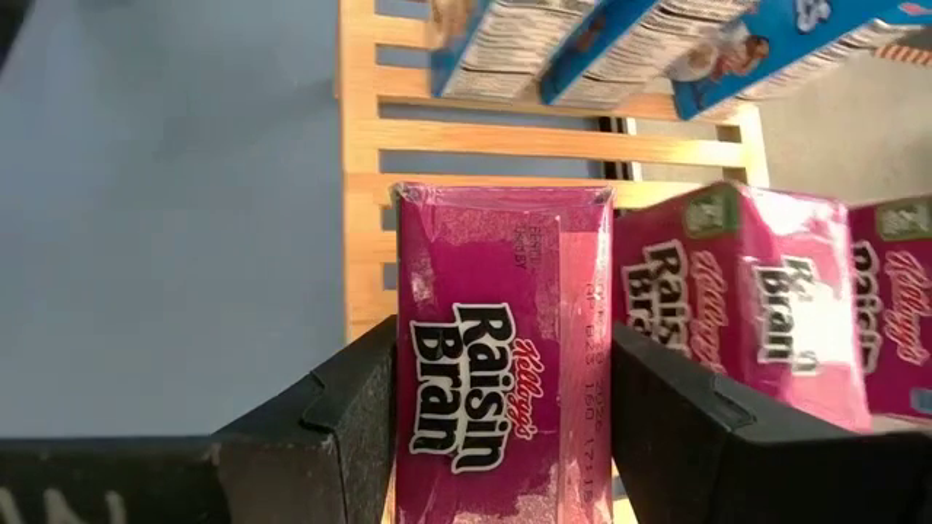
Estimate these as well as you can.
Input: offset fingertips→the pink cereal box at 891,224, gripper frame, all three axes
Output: Right by 133 mm; up by 12 mm; forward by 55 mm
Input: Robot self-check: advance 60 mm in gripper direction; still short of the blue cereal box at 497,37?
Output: Yes
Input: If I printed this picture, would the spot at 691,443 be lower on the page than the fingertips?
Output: Yes
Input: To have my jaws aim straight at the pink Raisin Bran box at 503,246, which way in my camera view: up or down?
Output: Up
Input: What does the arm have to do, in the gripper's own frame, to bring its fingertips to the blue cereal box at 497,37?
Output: Right by 2 mm; up by 72 mm; forward by 101 mm
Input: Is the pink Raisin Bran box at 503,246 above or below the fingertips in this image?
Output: Above
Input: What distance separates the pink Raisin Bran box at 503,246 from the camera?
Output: About 84 mm
